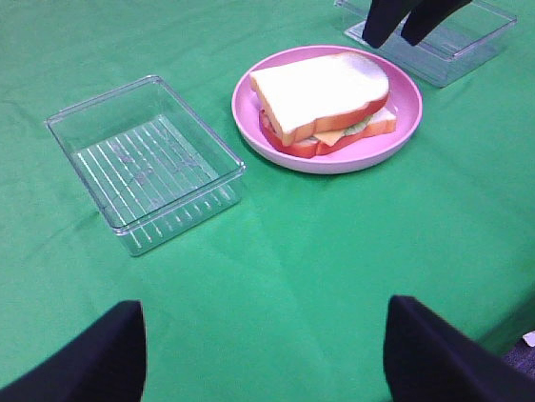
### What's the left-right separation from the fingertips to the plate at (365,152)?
Close to 4.5 in right.

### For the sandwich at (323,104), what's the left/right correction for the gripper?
Maybe 2.7 in right.

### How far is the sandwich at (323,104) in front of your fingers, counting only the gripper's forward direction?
15.4 in along the approach axis.

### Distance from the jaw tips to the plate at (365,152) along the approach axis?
15.2 in along the approach axis.

